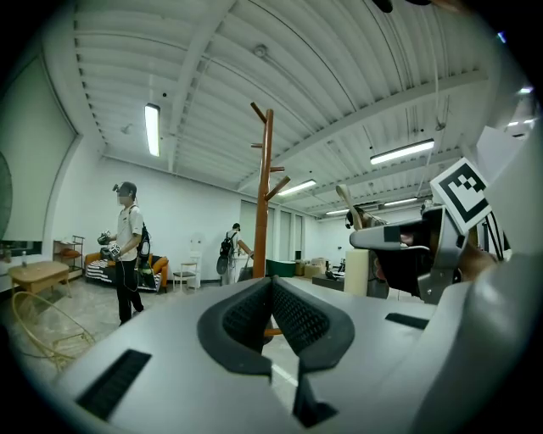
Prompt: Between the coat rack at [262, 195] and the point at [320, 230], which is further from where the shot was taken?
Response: the point at [320, 230]

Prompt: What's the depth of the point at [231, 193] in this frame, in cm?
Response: 466 centimeters

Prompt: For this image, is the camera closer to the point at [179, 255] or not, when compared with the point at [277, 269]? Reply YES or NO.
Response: YES

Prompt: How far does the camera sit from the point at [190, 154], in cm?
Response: 282 centimeters

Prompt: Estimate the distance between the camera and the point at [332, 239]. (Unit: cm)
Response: 646 centimeters

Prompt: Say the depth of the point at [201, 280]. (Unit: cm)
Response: 359 centimeters

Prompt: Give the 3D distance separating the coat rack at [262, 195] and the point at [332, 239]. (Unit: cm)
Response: 699 centimeters

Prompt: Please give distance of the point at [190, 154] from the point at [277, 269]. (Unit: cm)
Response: 506 centimeters

